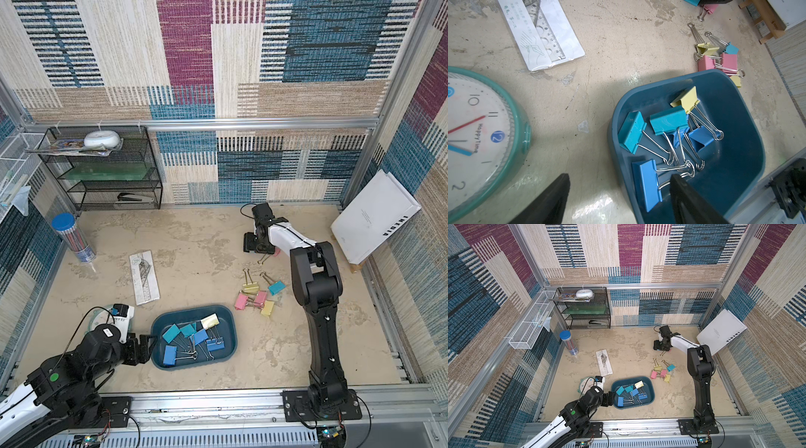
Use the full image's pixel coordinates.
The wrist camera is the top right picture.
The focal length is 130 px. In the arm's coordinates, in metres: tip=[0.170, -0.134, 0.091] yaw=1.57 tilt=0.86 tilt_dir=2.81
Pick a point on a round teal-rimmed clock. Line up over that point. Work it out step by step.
Round teal-rimmed clock: pixel (521, 126)
Spot straight below the gripper: (603, 170)
Gap right in the image ≈ -0.088 m
Gap up in the image ≈ 0.043 m
Image right, in the arm's axes = (cos(yaw), sin(yaw)) = (cos(1.57), sin(1.57)) = (0.001, 1.000)
Image up, in the arm's axes = (-sin(yaw), cos(yaw)) = (-1.000, 0.001)
Move = gap right × image right + gap up × image up = -0.088 × (0.001, 1.000) + 0.043 × (-1.000, 0.001) = (-0.043, -0.088) m
Target = tip + move = (0.170, -0.134) + (-0.043, -0.088) = (0.127, -0.222) m
Distance to move = √((-0.043)² + (-0.088)²) = 0.098 m
Lined up before the move (within 0.02 m)? 0.098 ≥ 0.02, so no
